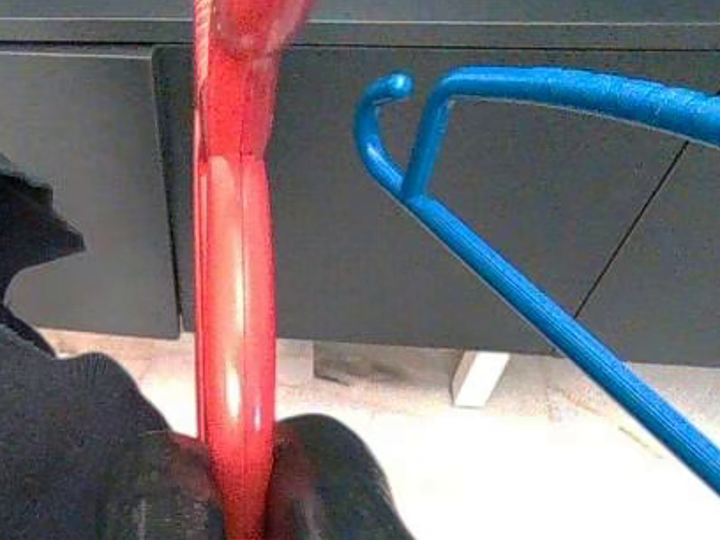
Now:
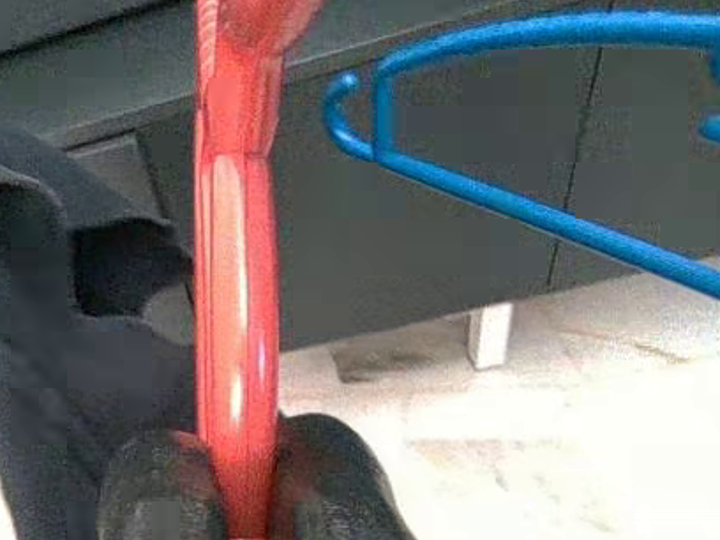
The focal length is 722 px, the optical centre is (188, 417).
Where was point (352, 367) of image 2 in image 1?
[328, 364]
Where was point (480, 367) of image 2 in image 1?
[459, 404]
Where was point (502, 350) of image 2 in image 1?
[486, 393]
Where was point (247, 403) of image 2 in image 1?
moved
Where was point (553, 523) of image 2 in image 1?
out of view
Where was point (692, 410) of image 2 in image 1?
[654, 511]
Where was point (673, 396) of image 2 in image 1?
[640, 491]
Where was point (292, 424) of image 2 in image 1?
on the gripper
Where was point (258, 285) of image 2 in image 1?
moved
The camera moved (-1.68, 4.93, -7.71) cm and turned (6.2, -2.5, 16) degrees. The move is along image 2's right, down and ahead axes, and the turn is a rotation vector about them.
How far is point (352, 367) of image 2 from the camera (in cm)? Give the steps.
In image 1: (328, 364)
Lens distortion: small
Without the rotation = (328, 364) rotated by (-6.2, 2.5, -16) degrees = (350, 400)
Shift in y = 400 - 367 = 33 px
Pixels from centre = 400 - 417 = -17 px
Depth = (focal length · move down - pixels from centre · move ahead) / shift = (722 · 4.93 - (-17) · (-7.71)) / 33 = (3559.46 - 131.07) / 33 = 3428.39 / 33 = 103.9 cm
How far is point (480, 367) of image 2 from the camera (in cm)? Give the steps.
In image 1: (459, 404)
Lens distortion: small
Without the rotation = (459, 404) rotated by (-6.2, 2.5, -16) degrees = (491, 402)
Shift in y = 402 - 367 = 35 px
Pixels from centre = 402 - 417 = -15 px
Depth = (focal length · move down - pixels from centre · move ahead) / shift = (722 · 4.93 - (-15) · (-7.71)) / 35 = (3559.46 - 115.65) / 35 = 3443.81 / 35 = 98.4 cm
